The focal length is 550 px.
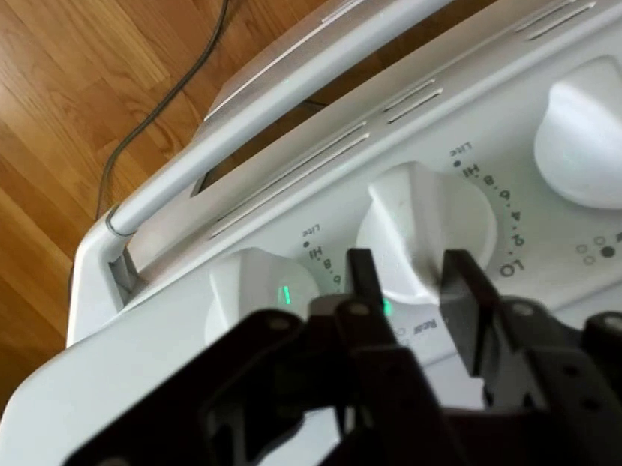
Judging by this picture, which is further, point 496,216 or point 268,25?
point 268,25

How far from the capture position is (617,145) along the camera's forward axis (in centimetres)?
16.5

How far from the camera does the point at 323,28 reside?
0.693 meters

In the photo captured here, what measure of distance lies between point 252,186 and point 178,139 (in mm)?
837

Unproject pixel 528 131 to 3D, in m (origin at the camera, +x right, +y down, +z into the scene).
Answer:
(0.082, -0.038, 0.209)

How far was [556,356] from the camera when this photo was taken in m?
0.103

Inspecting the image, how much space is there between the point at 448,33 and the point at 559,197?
205 mm

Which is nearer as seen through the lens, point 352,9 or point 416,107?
point 416,107

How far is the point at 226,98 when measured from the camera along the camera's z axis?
77.1 cm

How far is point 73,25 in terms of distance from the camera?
1032 millimetres

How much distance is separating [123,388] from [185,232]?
5.29 inches

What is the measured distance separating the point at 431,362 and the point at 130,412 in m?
0.115

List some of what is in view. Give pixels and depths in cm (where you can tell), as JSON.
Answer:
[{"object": "stove", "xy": [151, 377]}, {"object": "thin dark cable", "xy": [199, 65]}, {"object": "long pale oven handle", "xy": [302, 79], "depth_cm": 26.5}]

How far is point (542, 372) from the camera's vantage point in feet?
0.320

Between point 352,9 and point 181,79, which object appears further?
point 181,79

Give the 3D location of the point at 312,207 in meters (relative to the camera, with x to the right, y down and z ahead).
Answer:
(0.001, -0.012, 0.252)

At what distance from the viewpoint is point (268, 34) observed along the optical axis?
1031 millimetres

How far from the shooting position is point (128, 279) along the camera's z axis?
0.342m
